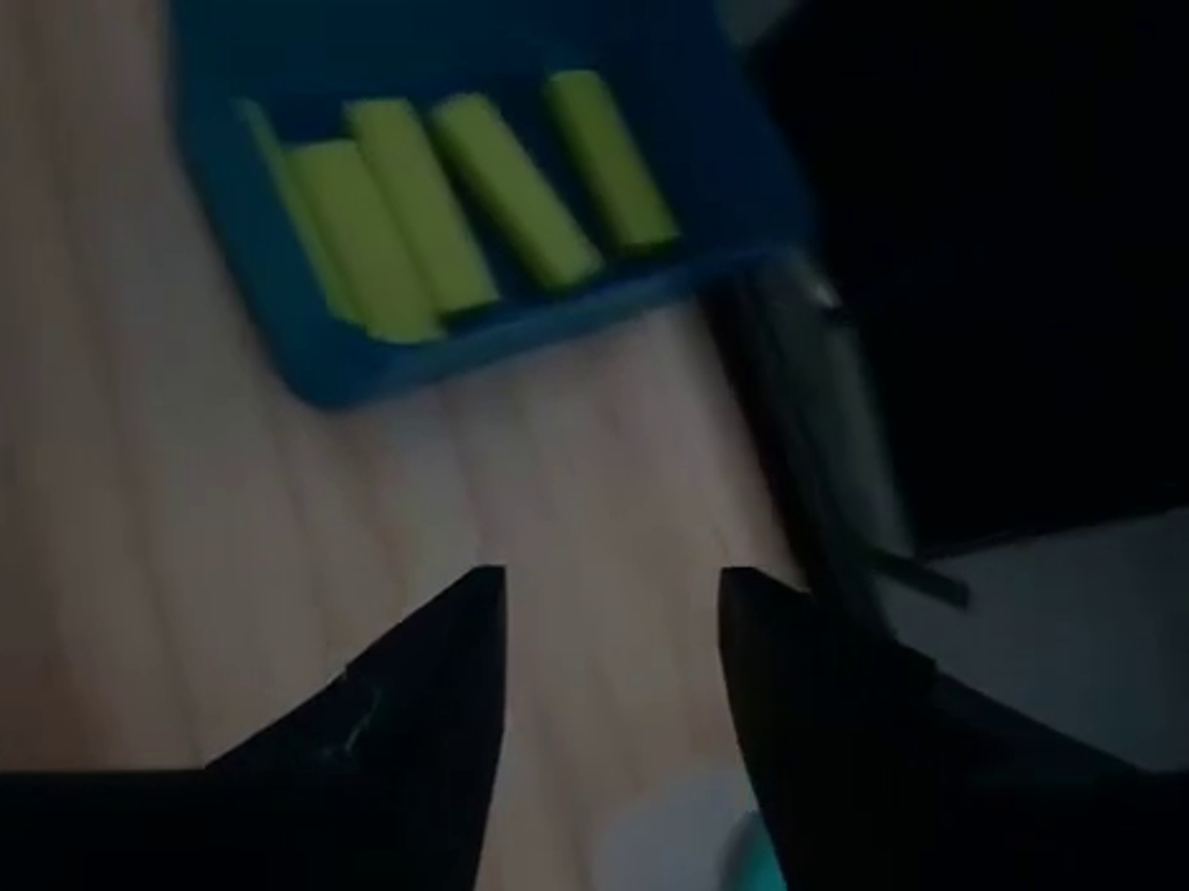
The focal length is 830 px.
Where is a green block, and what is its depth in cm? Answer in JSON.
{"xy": [385, 125], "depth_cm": 26.7}
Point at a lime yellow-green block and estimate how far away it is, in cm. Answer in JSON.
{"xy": [504, 178], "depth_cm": 28.6}
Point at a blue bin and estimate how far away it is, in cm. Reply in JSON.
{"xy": [302, 54], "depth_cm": 24.9}
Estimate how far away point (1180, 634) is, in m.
2.10
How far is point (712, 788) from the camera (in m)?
0.28
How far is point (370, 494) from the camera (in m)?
0.25
